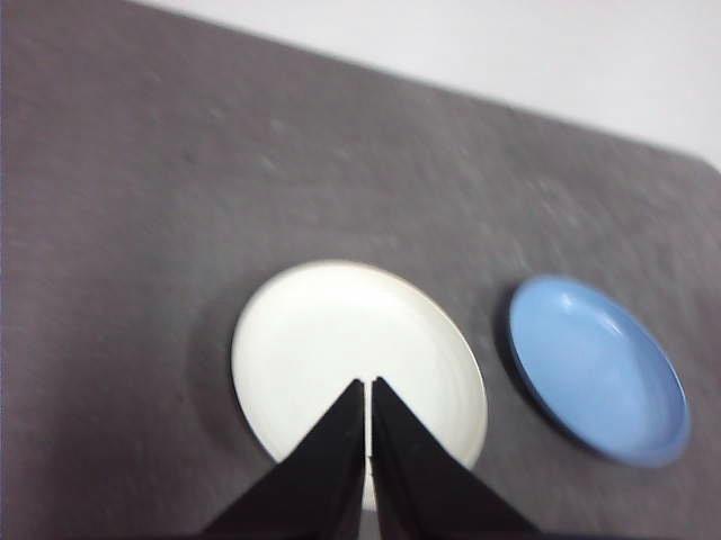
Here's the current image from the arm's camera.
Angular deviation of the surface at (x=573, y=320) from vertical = 87°
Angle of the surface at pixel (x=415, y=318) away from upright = 56°
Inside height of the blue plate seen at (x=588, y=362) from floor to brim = 0.018m
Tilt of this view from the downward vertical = 46°
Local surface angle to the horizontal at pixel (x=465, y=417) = 31°
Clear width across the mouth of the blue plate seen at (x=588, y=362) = 0.193m
